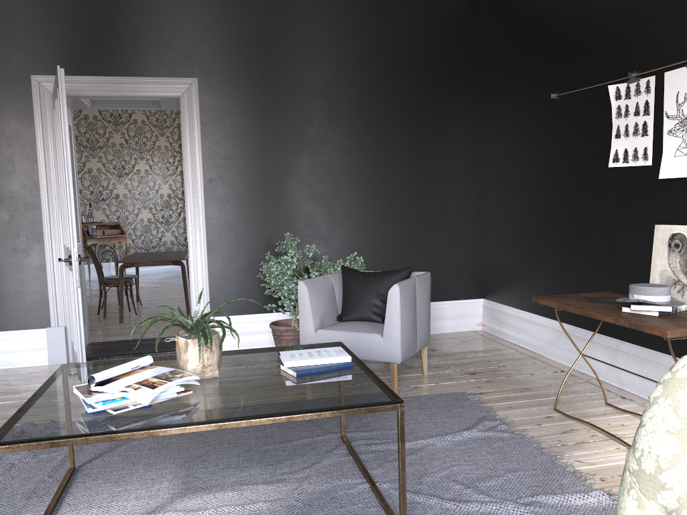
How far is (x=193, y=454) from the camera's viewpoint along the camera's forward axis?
3.21 m

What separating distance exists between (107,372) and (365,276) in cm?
246

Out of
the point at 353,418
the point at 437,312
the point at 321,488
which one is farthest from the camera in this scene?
the point at 437,312

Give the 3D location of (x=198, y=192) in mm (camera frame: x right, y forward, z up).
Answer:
(-1334, 5487, 707)

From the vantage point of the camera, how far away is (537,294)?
5.20 meters

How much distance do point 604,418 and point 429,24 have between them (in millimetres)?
4081

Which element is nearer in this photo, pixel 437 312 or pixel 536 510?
pixel 536 510

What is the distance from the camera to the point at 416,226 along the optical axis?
19.7 ft

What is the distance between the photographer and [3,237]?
5.18 metres

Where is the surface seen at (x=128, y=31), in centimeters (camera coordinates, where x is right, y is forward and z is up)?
(-190, 525, 210)

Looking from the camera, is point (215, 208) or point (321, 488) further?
point (215, 208)

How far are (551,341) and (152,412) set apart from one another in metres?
3.71

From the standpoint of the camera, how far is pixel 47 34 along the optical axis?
5116 mm

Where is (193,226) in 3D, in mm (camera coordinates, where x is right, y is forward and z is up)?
(-1391, 5517, 393)

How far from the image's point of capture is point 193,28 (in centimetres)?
537

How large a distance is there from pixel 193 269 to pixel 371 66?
8.50ft

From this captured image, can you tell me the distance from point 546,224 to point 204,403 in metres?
3.63

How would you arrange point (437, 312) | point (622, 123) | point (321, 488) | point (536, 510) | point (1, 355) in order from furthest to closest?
point (437, 312)
point (1, 355)
point (622, 123)
point (321, 488)
point (536, 510)

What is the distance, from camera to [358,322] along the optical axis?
4317 millimetres

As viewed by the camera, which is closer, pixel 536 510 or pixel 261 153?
pixel 536 510

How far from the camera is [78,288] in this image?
440cm

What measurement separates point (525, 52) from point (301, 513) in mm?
4327

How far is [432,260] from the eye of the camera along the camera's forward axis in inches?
239
